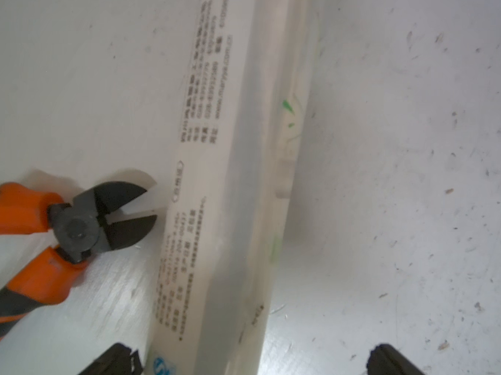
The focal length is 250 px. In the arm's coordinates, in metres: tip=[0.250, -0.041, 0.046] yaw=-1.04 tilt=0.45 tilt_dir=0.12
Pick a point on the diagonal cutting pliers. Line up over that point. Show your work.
Diagonal cutting pliers: at (17, 210)
Where the gripper would land: (239, 312)
Error right in the picture ~ -0.089 m
Error up in the picture ~ 0.054 m
Picture right, in the arm's axes = (cos(yaw), sin(yaw)) = (cos(-1.04), sin(-1.04)) = (0.506, -0.862)
Picture up, in the arm's axes = (-sin(yaw), cos(yaw)) = (0.862, 0.506)
Move = error right * picture right + error up * picture up = -0.089 * (0.506, -0.862) + 0.054 * (0.862, 0.506) = (0.002, 0.104) m
Target = tip + move = (0.250, -0.041) + (0.002, 0.104) = (0.252, 0.063) m
Distance to move = sqrt(0.002**2 + 0.104**2) = 0.104 m
Lined up already (within 0.02 m)? 0.104 >= 0.02, so no
